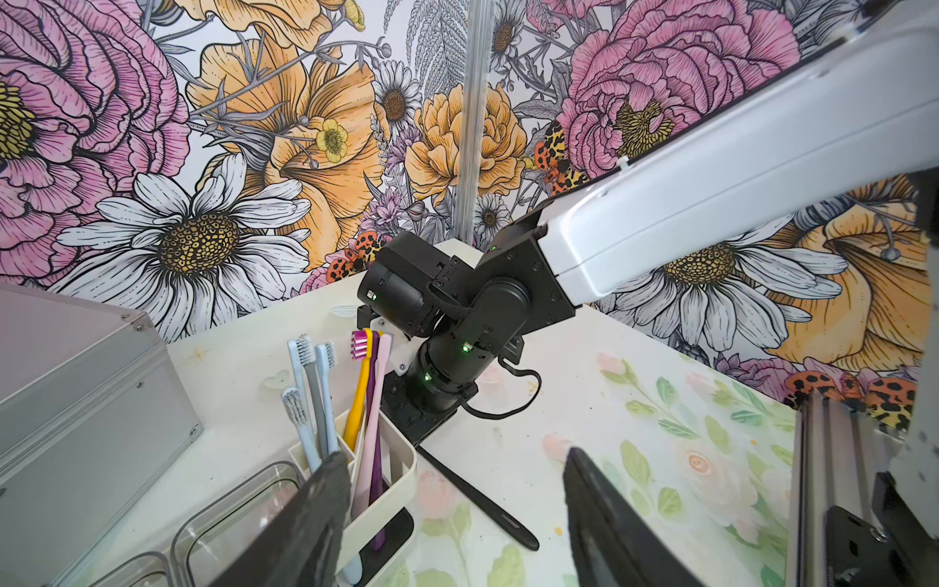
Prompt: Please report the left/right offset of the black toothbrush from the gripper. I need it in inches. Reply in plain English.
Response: Best guess: 2.0 inches to the right.

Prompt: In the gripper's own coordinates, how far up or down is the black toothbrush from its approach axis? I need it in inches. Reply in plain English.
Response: Target offset 10.1 inches down.

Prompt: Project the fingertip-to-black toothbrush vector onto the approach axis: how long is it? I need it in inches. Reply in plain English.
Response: Around 5.0 inches forward.

